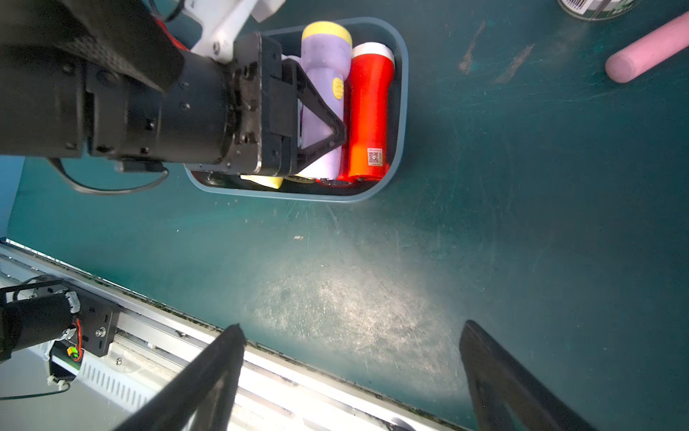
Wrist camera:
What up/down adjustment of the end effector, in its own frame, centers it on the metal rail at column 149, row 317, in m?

down: 0.196m

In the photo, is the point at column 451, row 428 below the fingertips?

yes

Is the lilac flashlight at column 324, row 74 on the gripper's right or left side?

left

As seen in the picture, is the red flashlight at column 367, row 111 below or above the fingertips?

above

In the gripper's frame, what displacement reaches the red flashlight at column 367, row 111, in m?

right: 0.020m, up: 0.059m, forward: 0.178m

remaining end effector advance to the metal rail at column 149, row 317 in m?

about 0.174m

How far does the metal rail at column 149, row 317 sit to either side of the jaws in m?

left: 0.276m

